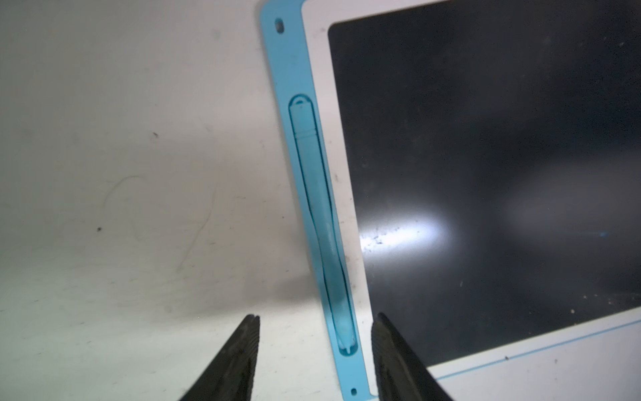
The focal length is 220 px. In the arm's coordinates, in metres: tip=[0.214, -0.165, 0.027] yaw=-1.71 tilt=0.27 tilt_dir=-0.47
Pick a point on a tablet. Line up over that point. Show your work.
Tablet: at (472, 106)
Where the gripper would land: (313, 292)
Offset right in the picture ≈ 0.073 m
Offset up in the picture ≈ 0.086 m
Picture right, in the arm's axes = (cos(yaw), sin(yaw)) = (cos(-1.71), sin(-1.71)) = (-0.139, -0.990)
Picture up, in the arm's axes = (-sin(yaw), cos(yaw)) = (0.990, -0.139)
Move = offset right × picture right + offset up × picture up = 0.073 × (-0.139, -0.990) + 0.086 × (0.990, -0.139) = (0.075, -0.084) m
Goal = tip + move = (0.214, -0.165) + (0.075, -0.084) = (0.289, -0.249) m
Distance to move = √(0.075² + (-0.084)²) = 0.113 m
Lined up to begin with (within 0.02 m)? 0.113 ≥ 0.02, so no
